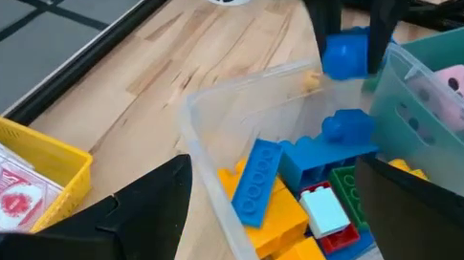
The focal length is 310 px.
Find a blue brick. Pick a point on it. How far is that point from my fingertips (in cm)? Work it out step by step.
Where the fingertips would meet: at (278, 171), depth ≈ 11.0 cm
Blue brick: at (345, 54), depth ≈ 23.2 cm
Ahead = object depth − fingertip depth = 23.2 − 11.0 = 12.2 cm
Right of the fingertips ≈ 6.2 cm
Down from the fingertips ≈ -6.6 cm
Straight-line distance = √(ahead² + right² + down²) = √(12.2² + 6.2² + (-6.6)²) = 15.2 cm
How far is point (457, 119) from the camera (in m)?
0.295
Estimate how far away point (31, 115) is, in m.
0.405
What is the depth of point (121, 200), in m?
0.071
